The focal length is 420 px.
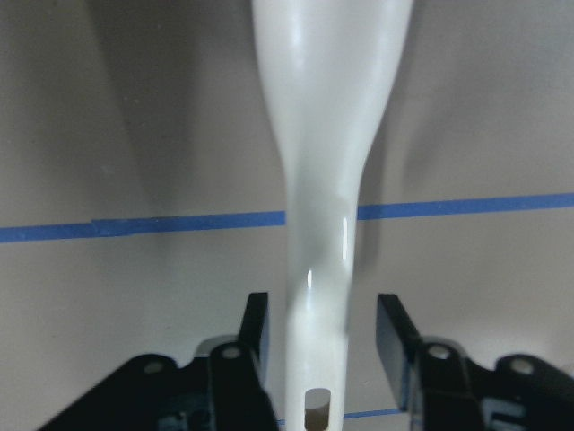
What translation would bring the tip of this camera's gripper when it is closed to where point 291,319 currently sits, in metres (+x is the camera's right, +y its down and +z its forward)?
(-0.013, 0.006, 0.019)

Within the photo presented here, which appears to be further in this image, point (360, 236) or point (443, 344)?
point (360, 236)

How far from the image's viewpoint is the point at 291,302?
17.5cm

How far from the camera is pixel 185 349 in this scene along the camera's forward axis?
0.281 m

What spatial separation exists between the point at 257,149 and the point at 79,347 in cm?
18.6

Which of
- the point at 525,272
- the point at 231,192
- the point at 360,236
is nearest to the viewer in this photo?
the point at 231,192

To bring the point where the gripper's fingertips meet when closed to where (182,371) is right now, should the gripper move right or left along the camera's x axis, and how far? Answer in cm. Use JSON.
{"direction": "left", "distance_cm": 4.0}

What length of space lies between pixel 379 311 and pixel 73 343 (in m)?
0.211

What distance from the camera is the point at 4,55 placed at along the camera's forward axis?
5.73 inches

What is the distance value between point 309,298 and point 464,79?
0.108m

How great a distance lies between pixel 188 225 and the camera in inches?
8.19

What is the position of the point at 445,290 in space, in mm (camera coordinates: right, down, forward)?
(96, 48, 266)

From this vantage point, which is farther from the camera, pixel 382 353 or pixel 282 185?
pixel 282 185

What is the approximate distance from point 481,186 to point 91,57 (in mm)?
181

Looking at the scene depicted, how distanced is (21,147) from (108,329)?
13.2 cm

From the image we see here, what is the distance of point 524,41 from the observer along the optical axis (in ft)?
0.531

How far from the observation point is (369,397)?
0.355m

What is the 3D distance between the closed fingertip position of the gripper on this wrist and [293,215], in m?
0.040

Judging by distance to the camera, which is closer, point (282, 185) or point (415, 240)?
point (282, 185)

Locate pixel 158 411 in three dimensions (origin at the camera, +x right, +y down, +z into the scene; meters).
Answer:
(-0.031, 0.046, 0.097)

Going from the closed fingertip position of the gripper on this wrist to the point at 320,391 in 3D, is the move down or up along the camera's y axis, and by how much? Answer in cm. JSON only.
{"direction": "down", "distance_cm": 4.2}

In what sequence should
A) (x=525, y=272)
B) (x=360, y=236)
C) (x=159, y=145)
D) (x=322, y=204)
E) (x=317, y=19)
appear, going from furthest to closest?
(x=525, y=272)
(x=360, y=236)
(x=159, y=145)
(x=322, y=204)
(x=317, y=19)

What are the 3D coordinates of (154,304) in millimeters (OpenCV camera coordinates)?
(-82, 53, 247)

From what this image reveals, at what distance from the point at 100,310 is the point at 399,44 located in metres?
0.214

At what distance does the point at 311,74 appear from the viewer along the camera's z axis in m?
0.133

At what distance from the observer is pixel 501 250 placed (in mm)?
245

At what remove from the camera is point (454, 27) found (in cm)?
15.5
